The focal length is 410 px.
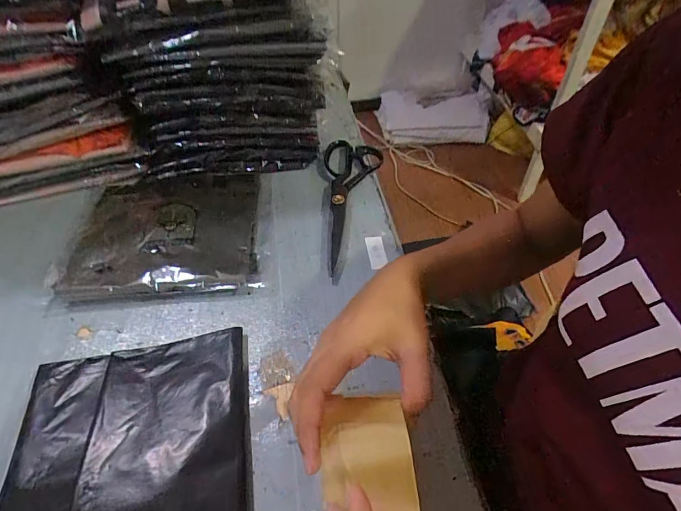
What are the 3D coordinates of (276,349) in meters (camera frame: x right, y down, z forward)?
(-0.064, 0.094, 0.406)

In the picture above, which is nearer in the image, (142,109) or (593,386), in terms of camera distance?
(593,386)

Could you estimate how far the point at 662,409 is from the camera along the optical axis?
19.3 cm

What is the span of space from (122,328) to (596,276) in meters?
0.428

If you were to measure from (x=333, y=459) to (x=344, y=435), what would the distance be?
14mm

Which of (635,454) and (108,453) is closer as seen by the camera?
(635,454)

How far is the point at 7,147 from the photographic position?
1.697 feet

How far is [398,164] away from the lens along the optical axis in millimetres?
1598

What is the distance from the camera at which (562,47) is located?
1.168 meters

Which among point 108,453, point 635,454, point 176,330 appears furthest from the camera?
point 176,330

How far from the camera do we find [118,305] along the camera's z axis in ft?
1.445

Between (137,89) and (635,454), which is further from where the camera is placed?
(137,89)

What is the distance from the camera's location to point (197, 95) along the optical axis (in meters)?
0.508

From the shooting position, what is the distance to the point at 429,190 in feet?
5.083

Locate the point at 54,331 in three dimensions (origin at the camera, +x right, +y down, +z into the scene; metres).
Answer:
(-0.303, 0.080, 0.431)

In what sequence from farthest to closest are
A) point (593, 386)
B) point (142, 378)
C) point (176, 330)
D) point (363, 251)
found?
point (363, 251) → point (176, 330) → point (142, 378) → point (593, 386)

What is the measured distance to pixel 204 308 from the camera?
0.439 meters

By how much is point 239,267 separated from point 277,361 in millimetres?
124

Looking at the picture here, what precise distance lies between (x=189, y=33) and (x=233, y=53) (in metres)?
0.052

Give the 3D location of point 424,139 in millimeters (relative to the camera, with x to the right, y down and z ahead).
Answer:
(349, -479, 1685)

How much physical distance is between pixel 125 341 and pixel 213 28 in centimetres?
36.0

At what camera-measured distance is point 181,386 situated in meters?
0.371

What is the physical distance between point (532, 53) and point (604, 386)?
4.077ft
